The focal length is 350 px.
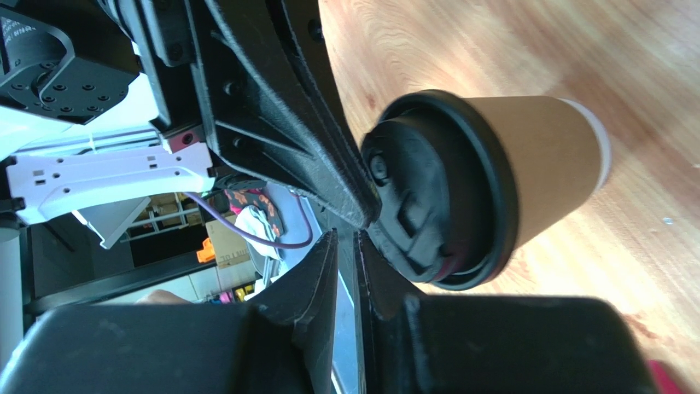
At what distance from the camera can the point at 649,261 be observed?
16.6 cm

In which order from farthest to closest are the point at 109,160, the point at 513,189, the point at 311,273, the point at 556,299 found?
the point at 109,160
the point at 513,189
the point at 311,273
the point at 556,299

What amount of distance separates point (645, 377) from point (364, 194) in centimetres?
11.9

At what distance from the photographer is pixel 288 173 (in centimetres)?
16.9

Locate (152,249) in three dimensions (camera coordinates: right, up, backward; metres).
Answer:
(-2.234, -0.619, -4.053)

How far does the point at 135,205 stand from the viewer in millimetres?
1006

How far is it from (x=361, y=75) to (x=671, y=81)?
25.4 centimetres

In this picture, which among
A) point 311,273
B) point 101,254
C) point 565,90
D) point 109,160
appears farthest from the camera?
point 101,254

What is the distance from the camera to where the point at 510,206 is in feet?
0.398

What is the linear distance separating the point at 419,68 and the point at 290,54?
0.165 meters

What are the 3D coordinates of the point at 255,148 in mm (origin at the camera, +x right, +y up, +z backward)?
(-45, 23, -174)

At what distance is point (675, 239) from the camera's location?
0.509 feet

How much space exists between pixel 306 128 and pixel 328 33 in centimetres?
30.3

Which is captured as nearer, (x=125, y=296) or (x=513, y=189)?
(x=513, y=189)

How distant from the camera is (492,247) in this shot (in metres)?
0.130

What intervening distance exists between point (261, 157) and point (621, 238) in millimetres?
184

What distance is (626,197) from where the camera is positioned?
168 millimetres

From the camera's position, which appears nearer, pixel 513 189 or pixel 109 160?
pixel 513 189

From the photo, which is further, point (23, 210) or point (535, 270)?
point (23, 210)

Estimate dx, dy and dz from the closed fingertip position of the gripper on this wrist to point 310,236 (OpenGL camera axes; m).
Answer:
(-0.059, -0.053, -0.463)

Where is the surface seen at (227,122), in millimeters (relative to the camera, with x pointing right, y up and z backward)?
(-52, 32, -156)

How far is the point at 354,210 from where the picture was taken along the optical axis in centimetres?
15.0

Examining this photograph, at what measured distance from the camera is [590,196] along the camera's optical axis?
17.1 centimetres

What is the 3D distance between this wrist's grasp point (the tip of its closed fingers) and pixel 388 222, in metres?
0.025

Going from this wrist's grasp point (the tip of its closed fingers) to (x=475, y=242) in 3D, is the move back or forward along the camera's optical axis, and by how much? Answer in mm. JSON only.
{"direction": "back", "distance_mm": 21}

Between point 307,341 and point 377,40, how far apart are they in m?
0.312

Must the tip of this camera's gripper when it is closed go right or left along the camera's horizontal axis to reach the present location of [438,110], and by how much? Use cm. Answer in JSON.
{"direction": "right", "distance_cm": 3.7}
